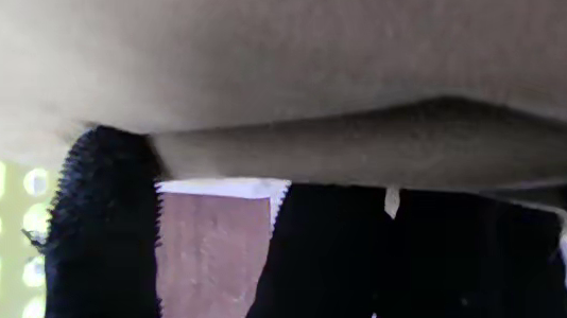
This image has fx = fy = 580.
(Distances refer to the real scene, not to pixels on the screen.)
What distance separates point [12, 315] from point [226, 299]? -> 0.391 meters
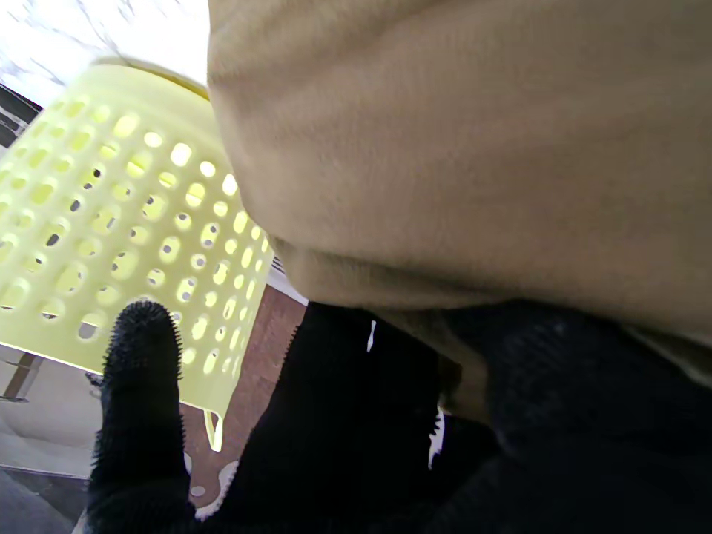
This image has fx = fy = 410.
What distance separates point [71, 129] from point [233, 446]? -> 0.462 meters
